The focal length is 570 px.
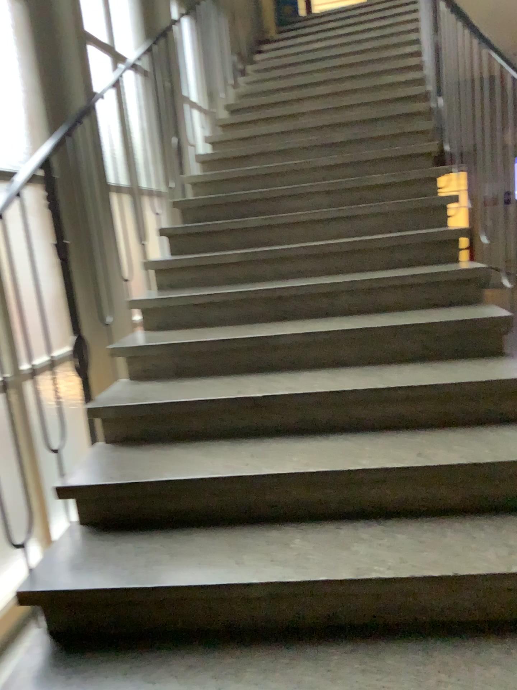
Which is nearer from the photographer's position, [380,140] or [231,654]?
[231,654]

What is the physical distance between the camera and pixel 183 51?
3.96 metres

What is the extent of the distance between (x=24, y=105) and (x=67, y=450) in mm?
1755

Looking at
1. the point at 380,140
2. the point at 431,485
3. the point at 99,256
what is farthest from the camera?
the point at 380,140

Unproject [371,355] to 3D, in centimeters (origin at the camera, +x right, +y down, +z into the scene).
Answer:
(46, 7, 228)

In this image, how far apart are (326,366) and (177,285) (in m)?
1.03

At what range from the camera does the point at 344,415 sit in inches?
79.9

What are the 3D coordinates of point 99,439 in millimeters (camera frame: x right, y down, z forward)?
(-588, 380, 2123)

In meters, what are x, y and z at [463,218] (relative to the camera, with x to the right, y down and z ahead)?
(1.01, -0.58, 2.79)

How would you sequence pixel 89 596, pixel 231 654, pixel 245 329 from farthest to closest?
pixel 245 329
pixel 89 596
pixel 231 654

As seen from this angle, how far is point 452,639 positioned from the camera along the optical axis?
56.1 inches

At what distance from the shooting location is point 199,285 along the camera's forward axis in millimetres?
2879

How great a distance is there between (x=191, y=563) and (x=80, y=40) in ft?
8.71

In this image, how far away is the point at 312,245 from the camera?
2963 mm

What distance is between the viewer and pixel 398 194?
3.13 m

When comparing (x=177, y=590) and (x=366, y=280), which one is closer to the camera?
(x=177, y=590)

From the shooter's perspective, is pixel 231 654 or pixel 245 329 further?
pixel 245 329

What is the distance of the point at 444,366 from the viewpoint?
2.08 m

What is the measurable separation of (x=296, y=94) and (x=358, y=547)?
4255 mm

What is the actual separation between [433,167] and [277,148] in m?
1.18

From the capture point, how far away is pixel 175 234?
3.28 metres

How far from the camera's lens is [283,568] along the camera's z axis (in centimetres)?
151

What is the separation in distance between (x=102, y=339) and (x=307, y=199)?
141cm
